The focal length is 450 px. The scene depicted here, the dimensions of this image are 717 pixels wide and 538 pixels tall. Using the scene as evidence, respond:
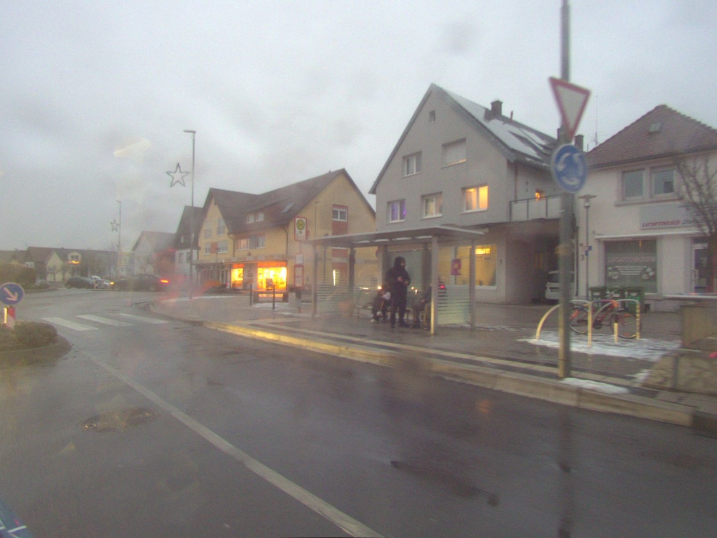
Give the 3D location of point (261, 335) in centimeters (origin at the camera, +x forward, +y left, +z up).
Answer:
(992, 219, -144)

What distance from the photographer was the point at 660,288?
1900cm

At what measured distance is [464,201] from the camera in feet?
83.5

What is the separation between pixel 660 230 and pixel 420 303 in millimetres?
13697

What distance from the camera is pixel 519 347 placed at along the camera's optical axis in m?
8.00

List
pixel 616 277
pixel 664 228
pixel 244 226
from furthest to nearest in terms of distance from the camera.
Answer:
pixel 244 226, pixel 616 277, pixel 664 228

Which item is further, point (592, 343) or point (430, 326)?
point (430, 326)

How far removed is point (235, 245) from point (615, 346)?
46.0m

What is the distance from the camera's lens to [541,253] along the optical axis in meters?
26.3

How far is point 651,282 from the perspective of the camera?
63.7ft

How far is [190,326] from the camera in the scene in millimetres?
12407

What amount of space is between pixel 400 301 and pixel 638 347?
491 centimetres

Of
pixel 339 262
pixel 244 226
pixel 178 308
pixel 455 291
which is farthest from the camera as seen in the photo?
pixel 244 226

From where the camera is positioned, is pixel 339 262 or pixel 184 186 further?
pixel 339 262

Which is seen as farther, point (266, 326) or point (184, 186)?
point (184, 186)

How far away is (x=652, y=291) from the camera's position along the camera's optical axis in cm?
1937

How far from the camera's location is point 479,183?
2447 centimetres

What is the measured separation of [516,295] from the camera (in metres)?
23.8

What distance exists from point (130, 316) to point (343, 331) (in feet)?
29.2

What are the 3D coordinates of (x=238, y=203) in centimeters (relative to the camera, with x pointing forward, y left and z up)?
(5569, 1515, 800)

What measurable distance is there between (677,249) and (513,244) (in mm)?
6892

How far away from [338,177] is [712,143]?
3196 centimetres

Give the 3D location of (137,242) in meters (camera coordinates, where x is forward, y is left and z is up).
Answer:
(77.69, 39.35, 4.53)
